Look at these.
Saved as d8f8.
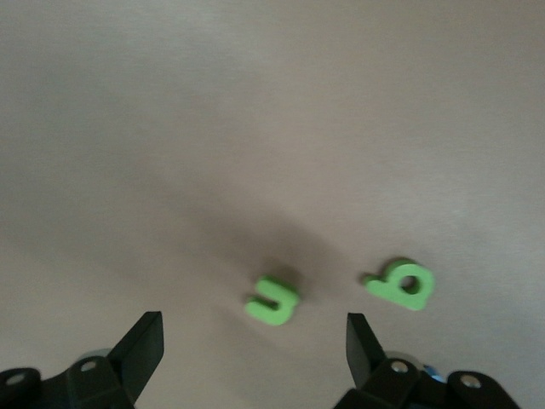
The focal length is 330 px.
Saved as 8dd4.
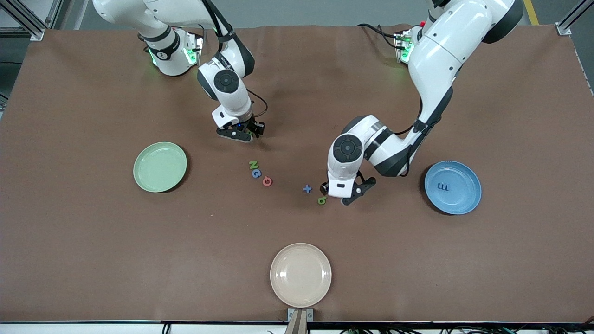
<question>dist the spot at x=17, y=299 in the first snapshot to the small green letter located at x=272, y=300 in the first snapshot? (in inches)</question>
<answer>6.2 inches</answer>
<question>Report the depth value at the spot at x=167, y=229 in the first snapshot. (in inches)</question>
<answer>7.3 inches</answer>
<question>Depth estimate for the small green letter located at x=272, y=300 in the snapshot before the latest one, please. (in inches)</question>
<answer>7.4 inches</answer>
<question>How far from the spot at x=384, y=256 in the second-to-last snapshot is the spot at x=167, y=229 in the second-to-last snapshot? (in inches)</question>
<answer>4.8 inches</answer>
